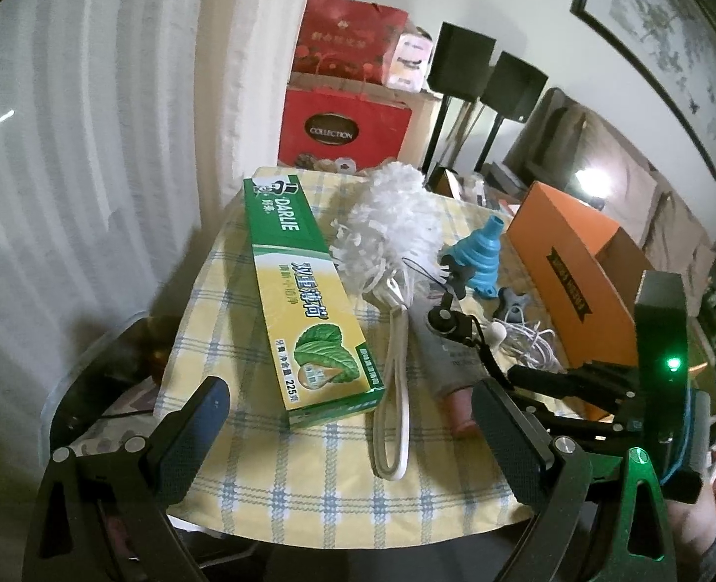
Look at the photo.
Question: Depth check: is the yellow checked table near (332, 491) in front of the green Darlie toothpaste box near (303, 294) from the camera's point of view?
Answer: yes

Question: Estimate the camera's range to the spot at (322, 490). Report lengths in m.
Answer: Its depth is about 0.148 meters.

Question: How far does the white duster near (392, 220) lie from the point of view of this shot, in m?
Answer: Maybe 0.239 meters.

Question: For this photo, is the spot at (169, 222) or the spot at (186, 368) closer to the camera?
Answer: The spot at (186, 368).

